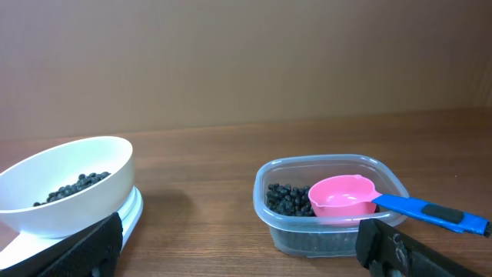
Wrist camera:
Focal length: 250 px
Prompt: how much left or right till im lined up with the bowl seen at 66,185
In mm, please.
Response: Best guess: 272 millimeters left.

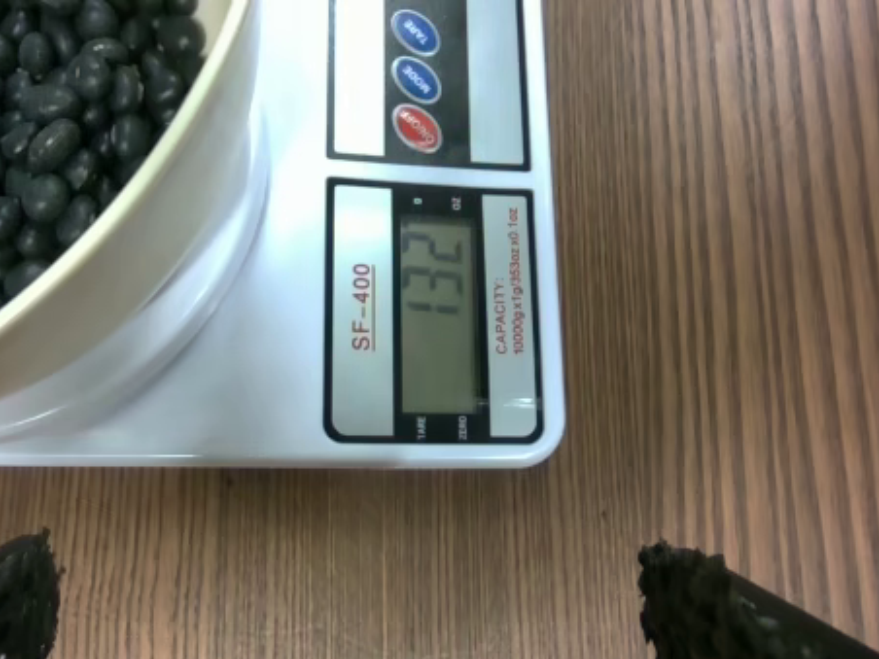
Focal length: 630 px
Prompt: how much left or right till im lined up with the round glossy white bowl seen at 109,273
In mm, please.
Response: Best guess: 32 millimeters left.

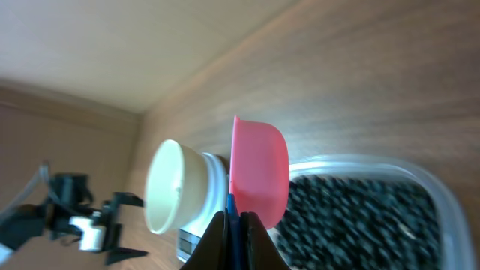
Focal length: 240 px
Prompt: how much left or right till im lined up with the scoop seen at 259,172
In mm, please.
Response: Best guess: 11 millimeters right.

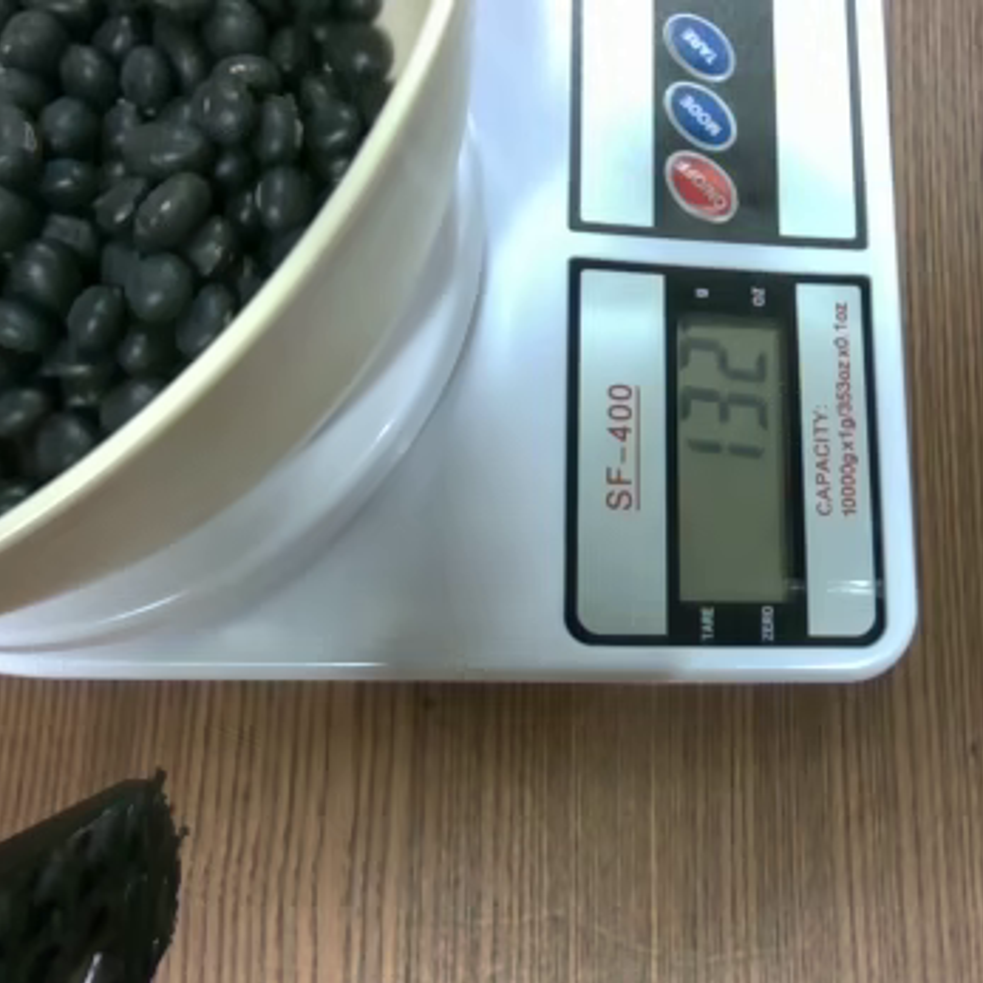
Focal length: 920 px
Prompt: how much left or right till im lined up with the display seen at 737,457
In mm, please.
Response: Best guess: 20 millimeters right.

